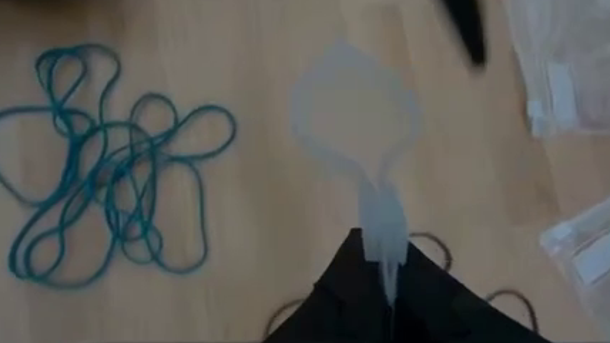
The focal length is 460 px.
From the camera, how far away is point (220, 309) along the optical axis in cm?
28.0

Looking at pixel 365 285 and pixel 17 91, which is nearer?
pixel 365 285

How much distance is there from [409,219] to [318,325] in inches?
9.86

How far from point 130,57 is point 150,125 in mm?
49

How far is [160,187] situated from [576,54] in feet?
1.06

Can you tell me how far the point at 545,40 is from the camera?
344 millimetres

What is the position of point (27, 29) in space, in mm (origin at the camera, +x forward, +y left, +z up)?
(305, 176, 91)

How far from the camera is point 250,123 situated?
12.08 inches

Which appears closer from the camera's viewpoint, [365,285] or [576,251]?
[365,285]

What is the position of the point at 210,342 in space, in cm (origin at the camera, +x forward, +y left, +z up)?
(27.6, 5.5, -10.1)

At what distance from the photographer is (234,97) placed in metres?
0.31

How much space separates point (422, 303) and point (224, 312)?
9.05 inches

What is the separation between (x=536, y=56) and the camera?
340 millimetres

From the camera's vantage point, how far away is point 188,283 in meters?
0.28

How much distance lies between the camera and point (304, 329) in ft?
0.20

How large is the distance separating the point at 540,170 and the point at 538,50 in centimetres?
9.5

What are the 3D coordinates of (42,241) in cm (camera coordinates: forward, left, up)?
(27.9, 15.2, -4.1)

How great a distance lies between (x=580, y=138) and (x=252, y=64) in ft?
0.81

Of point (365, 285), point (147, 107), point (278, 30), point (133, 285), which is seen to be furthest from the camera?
point (278, 30)

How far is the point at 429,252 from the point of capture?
0.985 ft

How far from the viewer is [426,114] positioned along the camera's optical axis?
32.1 centimetres

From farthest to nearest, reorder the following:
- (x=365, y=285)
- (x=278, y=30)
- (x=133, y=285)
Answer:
(x=278, y=30) → (x=133, y=285) → (x=365, y=285)
